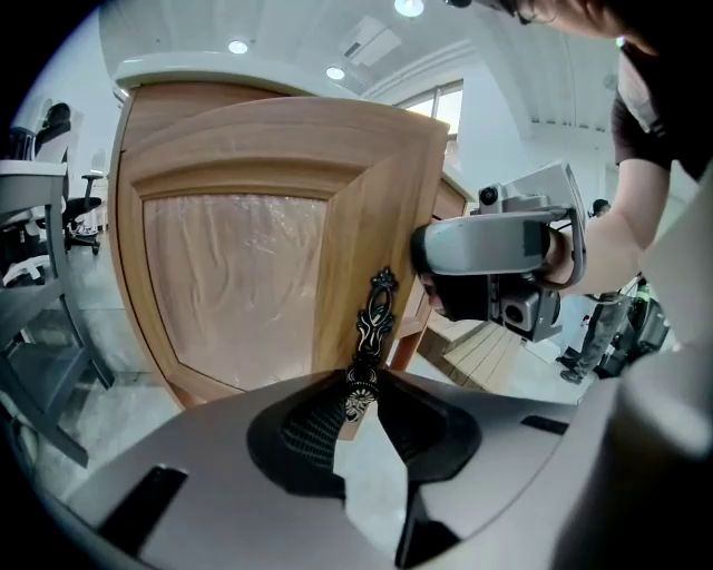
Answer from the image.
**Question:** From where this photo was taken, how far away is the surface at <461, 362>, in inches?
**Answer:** 31.3 in

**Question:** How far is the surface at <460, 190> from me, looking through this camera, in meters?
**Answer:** 0.301 m

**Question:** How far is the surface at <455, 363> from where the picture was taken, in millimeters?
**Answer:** 785 mm

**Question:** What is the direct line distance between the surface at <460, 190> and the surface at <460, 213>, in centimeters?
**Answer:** 5.5 cm

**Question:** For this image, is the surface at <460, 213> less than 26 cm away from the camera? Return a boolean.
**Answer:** False

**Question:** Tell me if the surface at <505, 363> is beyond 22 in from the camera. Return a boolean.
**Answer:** True

